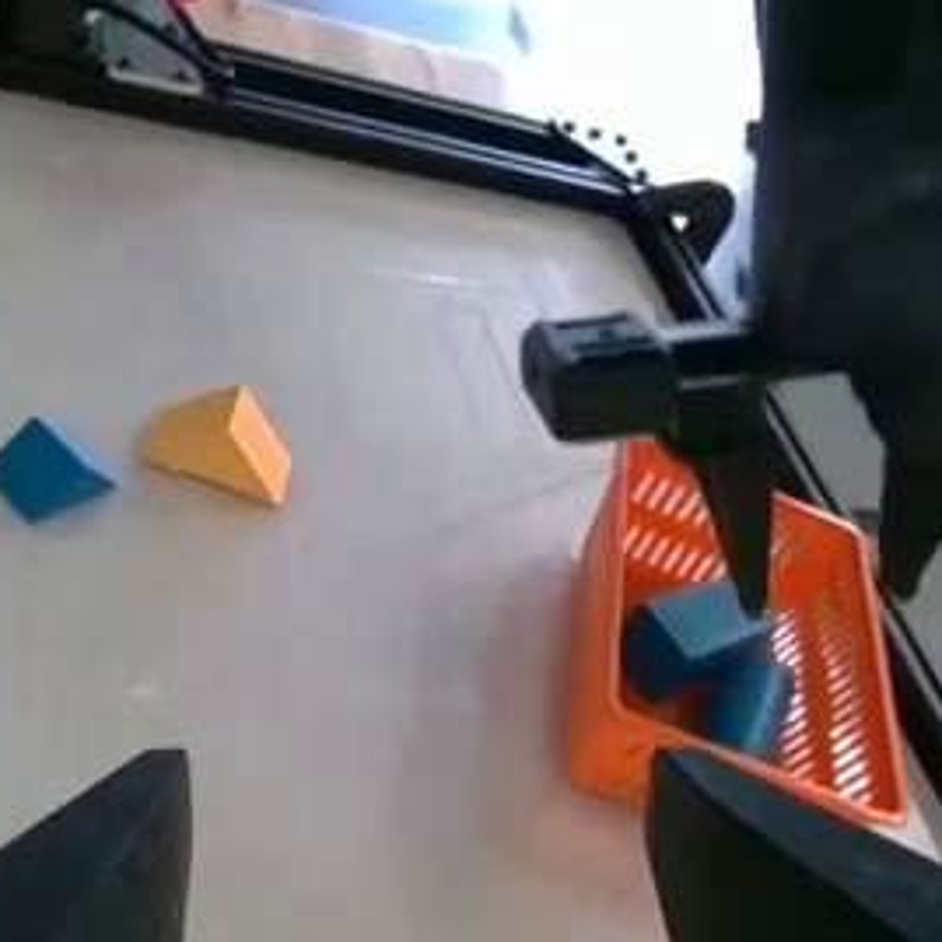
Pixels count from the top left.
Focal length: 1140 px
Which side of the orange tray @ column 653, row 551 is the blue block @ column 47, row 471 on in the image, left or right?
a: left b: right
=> a
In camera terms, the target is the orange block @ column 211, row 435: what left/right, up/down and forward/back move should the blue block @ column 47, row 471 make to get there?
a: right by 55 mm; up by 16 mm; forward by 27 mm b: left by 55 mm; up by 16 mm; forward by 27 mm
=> a
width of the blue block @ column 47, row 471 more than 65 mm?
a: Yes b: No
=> b
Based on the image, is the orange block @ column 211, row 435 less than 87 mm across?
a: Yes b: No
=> a
